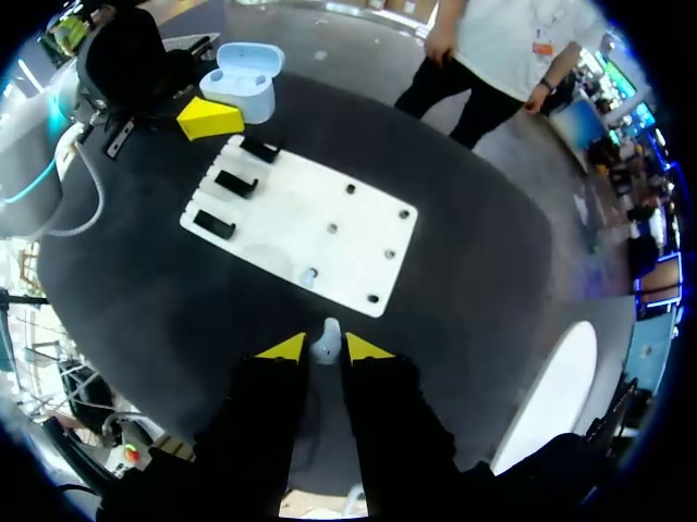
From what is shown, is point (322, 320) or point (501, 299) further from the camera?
point (501, 299)

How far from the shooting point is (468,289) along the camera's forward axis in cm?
30.8

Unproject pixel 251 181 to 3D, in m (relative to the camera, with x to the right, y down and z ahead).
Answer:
(-0.113, -0.098, 0.285)

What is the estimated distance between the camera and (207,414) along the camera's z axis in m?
0.231

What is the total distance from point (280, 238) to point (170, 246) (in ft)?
0.534

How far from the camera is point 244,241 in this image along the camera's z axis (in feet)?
0.896

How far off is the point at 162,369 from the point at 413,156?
50.4cm

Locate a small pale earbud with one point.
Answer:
(323, 337)

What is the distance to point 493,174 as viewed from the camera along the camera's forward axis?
0.354 m

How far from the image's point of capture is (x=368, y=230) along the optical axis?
0.294 meters

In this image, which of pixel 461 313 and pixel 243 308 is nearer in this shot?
pixel 243 308

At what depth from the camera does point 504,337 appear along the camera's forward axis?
304 mm

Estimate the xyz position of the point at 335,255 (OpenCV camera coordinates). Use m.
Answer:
(0.001, 0.001, 0.284)

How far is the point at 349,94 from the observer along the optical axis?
1.109 feet

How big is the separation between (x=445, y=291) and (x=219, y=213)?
0.330 meters

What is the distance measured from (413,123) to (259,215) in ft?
0.994

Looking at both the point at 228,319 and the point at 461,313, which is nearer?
the point at 228,319

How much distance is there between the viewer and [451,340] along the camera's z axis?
292mm
